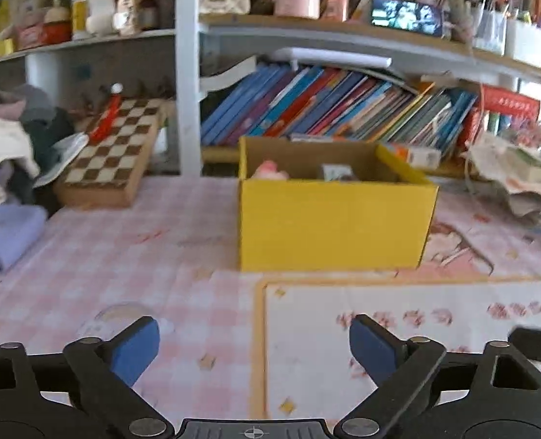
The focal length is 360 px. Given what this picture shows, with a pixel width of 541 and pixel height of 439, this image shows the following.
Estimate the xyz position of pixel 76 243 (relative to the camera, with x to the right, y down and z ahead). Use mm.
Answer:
(-281, 32, 473)

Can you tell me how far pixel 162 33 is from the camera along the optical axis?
658mm

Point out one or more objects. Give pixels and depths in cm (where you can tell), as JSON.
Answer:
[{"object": "chessboard box", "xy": [109, 161], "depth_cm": 59.2}, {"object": "pink plush toy", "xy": [271, 171]}, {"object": "yellow cardboard box", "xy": [332, 224], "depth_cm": 41.2}, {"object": "tape roll", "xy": [335, 173]}]

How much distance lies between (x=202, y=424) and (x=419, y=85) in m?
0.859

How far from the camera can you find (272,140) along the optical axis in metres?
0.575

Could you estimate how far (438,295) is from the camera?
405 millimetres

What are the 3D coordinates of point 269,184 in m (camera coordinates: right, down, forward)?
(-0.001, -0.037, 0.386)

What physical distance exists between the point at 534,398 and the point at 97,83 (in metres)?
1.110

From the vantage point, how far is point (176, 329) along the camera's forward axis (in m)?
0.337

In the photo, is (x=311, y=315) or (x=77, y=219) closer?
(x=311, y=315)

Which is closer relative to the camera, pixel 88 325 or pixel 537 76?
pixel 88 325

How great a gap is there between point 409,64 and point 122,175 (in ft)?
2.387

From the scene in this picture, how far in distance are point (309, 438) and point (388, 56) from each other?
928mm

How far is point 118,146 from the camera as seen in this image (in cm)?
61.7

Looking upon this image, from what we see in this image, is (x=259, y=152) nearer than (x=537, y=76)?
Yes

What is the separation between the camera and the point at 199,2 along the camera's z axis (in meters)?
0.597

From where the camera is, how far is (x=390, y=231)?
0.423 m

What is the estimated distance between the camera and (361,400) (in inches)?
10.65
